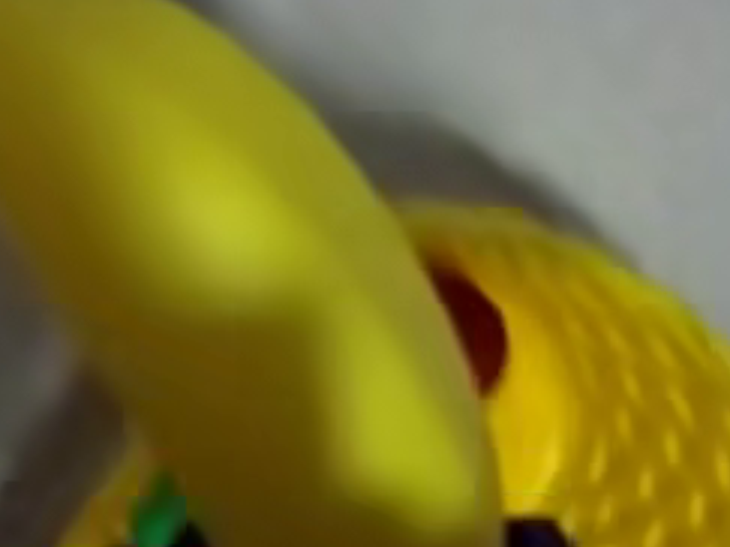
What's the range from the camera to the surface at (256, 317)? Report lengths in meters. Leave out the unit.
0.098
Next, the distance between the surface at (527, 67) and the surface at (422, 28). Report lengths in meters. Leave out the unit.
0.035
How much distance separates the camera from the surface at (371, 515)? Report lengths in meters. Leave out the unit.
0.101
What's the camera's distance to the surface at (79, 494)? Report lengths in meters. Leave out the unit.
0.331
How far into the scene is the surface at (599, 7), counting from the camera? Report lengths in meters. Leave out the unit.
0.351
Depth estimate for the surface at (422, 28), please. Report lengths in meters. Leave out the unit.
0.336
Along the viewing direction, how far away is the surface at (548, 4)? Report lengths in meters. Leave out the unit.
0.345
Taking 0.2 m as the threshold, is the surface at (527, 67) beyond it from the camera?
Yes
